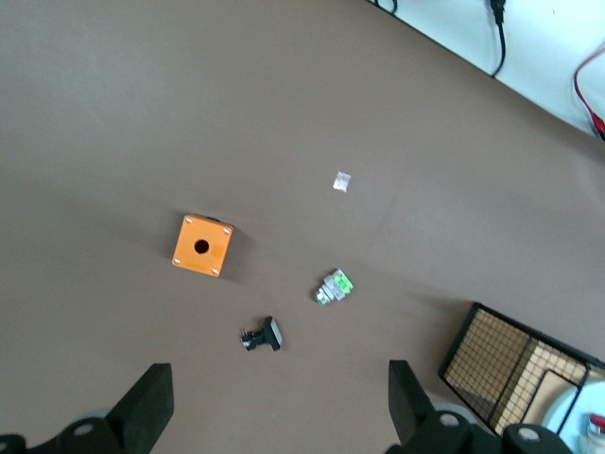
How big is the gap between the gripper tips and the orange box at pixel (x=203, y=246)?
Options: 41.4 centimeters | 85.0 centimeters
41.4 centimeters
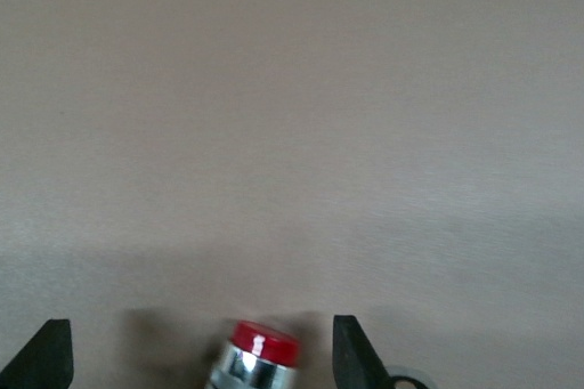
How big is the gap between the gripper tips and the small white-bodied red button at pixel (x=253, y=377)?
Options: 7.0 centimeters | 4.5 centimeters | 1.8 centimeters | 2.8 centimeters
2.8 centimeters
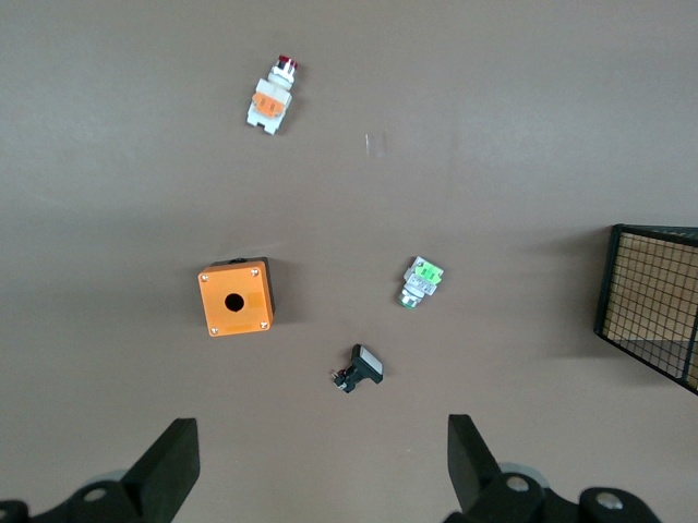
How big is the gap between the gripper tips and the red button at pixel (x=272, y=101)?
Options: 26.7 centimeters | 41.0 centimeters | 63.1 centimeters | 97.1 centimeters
41.0 centimeters
